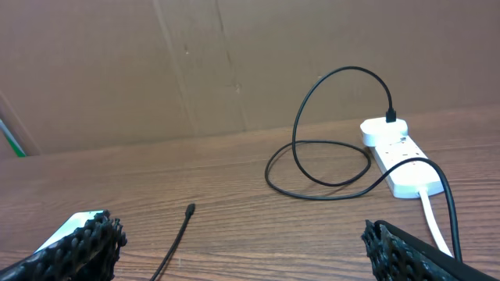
**Question:** Given the gripper's current pointing direction, how far ahead of the fingertips is the white plug adapter, in centimeters? Round it. Number only.
**Answer:** 30

**Question:** What lateral offset separates the white plug adapter from the gripper's fingertips, in centimeters? Round it.
**Answer:** 22 right

